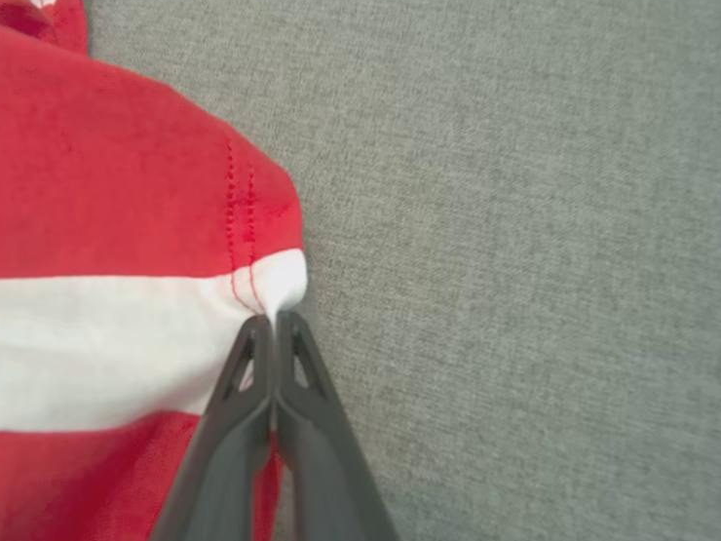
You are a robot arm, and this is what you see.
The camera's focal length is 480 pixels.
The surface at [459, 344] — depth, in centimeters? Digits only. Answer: 11.9
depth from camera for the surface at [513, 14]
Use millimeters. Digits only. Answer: 161
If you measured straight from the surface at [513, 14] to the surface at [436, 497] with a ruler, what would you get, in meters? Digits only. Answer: 0.141
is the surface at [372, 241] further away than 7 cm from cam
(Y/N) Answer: Y.
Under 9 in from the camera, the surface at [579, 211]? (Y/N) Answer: Y.
